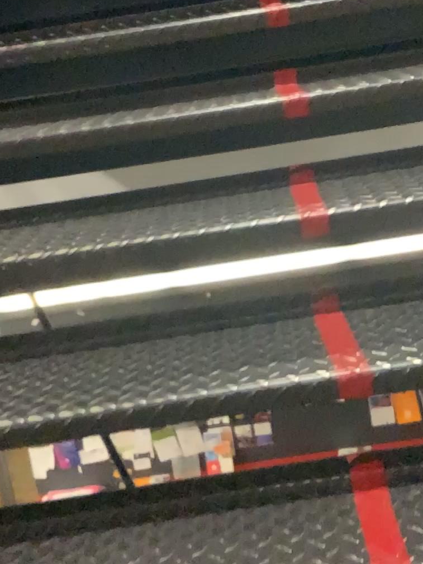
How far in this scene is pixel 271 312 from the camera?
1.53 m

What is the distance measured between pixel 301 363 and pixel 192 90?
2.91 feet

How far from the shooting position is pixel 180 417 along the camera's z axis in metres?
1.28

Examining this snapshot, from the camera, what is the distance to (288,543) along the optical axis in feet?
3.80

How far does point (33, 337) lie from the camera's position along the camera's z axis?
160cm

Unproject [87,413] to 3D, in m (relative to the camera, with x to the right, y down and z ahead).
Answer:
(-0.18, 0.19, 1.29)

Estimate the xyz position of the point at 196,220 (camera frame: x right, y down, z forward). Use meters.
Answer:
(-0.03, -0.11, 1.59)

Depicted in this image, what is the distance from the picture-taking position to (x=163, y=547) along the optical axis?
120 cm

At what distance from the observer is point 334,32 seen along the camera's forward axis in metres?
2.05

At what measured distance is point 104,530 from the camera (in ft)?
4.17

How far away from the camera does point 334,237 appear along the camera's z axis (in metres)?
1.55

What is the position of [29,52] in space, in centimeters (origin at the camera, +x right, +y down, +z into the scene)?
(-41, -52, 206)

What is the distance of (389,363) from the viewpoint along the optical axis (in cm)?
127
